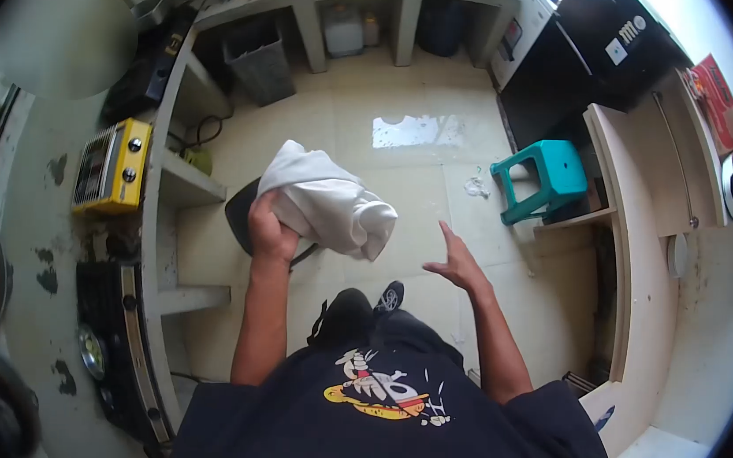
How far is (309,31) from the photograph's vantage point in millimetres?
1215

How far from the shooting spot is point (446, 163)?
4.945 ft

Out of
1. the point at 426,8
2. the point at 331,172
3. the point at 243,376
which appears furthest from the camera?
the point at 426,8

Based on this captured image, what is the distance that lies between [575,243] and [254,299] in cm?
179.0

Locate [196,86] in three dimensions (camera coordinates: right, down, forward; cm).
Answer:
(-102.2, -86.0, 122.3)

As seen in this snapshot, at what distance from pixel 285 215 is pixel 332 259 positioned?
1161 millimetres

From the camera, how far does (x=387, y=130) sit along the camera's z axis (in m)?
1.517

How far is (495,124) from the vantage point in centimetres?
151.1

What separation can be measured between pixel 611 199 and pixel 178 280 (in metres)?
2.352

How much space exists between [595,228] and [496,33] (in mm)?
1390

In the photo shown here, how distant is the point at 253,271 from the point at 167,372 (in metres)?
0.884

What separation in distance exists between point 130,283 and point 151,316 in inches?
6.50

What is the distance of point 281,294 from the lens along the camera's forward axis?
37.2 cm

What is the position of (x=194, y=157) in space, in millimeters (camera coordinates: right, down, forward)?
(-1000, -415, 1306)

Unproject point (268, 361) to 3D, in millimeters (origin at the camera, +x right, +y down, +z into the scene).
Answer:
(-136, 187, 329)

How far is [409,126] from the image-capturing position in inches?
59.04

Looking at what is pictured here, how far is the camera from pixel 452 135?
152.4 centimetres

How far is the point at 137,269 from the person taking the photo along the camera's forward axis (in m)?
0.674

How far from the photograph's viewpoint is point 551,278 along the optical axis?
136.9 centimetres

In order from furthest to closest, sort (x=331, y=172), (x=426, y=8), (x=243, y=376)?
1. (x=426, y=8)
2. (x=331, y=172)
3. (x=243, y=376)

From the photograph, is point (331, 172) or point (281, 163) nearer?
point (281, 163)

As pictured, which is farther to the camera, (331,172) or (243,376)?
(331,172)

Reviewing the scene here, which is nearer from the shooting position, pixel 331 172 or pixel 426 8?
pixel 331 172
